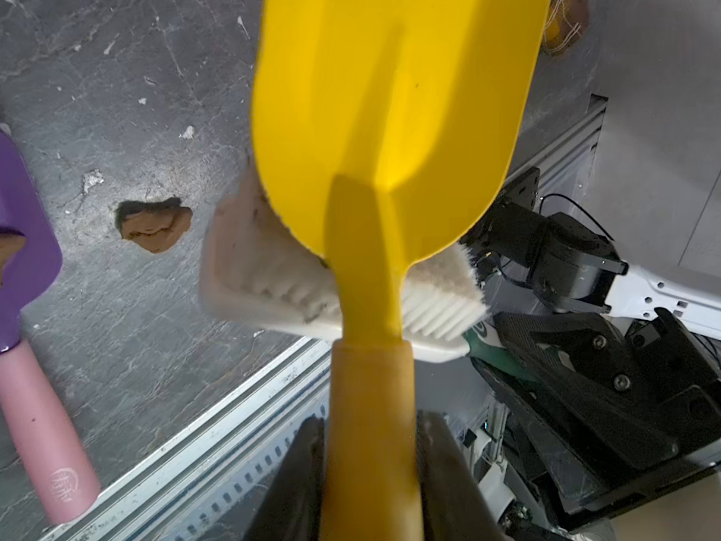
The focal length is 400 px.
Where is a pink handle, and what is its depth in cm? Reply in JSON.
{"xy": [58, 465], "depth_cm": 20.4}
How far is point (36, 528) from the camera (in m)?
0.249
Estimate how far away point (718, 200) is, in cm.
60.5
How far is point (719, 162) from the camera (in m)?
0.583
